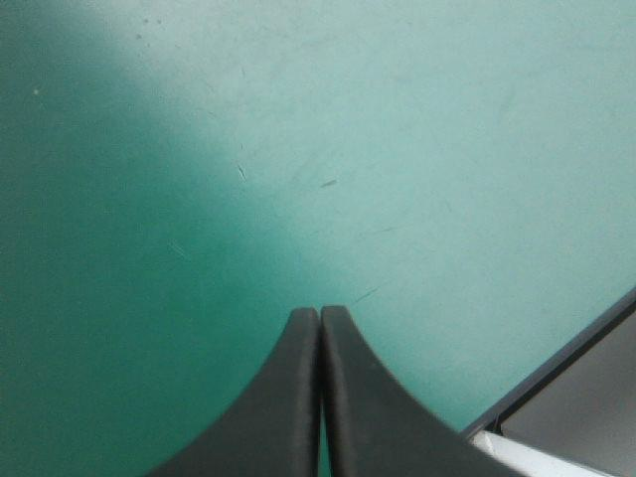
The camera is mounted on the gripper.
sensor-to-surface at 551,120 distance: 24.1 cm
the surface at 169,112 depth: 30.3 cm
lens-to-surface at 526,66 distance: 25.6 cm
lens-to-surface at 265,332 distance: 23.5 cm
depth at the surface at 41,305: 27.1 cm
